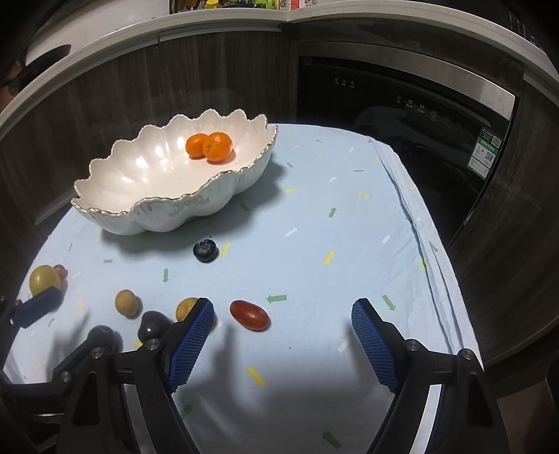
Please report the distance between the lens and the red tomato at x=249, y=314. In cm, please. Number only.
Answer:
14.0
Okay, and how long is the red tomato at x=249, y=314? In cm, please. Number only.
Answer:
3.2
